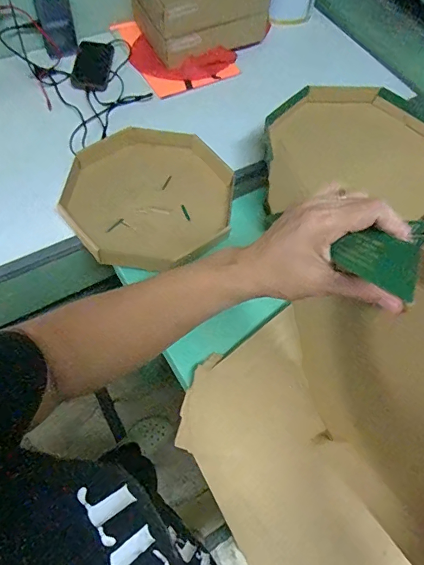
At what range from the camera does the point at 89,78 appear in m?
0.91

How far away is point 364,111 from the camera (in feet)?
2.59

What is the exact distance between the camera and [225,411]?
596 mm

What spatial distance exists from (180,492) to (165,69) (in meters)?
1.11

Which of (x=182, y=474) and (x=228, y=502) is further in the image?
(x=182, y=474)

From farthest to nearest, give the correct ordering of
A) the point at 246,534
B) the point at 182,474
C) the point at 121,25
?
the point at 182,474 → the point at 121,25 → the point at 246,534

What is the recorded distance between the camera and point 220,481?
0.56 m

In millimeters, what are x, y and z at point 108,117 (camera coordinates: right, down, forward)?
(-218, -348, 874)

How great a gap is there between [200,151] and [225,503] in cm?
60.3

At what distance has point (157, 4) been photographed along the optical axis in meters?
0.91

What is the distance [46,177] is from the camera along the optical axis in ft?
2.83

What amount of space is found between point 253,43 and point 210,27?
0.397 feet

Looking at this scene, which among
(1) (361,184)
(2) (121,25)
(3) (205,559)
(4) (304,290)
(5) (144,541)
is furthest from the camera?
(2) (121,25)

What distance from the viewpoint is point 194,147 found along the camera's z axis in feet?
2.64

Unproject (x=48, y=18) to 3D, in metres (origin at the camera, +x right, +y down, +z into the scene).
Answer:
(-0.356, -0.574, 0.897)

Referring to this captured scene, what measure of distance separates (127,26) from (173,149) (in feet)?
1.49

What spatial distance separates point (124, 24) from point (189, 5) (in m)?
0.21

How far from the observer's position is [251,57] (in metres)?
1.00

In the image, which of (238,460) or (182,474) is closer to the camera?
(238,460)

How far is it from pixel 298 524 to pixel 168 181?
602 mm

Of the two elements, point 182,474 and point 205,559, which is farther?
point 182,474

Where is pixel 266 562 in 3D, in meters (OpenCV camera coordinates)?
(0.069, 0.351, 0.525)

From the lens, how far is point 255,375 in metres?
0.61
